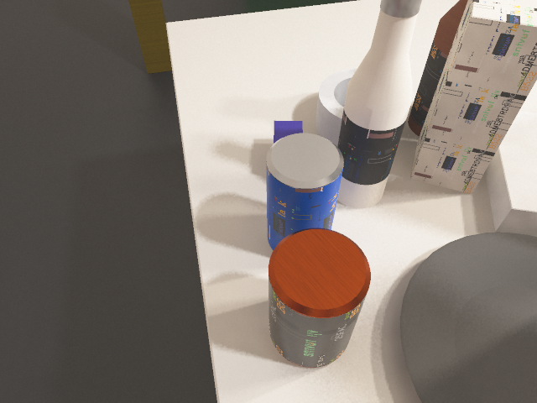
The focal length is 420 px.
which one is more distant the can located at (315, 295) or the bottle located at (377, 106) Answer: It would be the bottle.
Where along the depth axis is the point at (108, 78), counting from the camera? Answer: 65.8 inches or so.
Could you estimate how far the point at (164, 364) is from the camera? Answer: The depth is 38.1 inches.
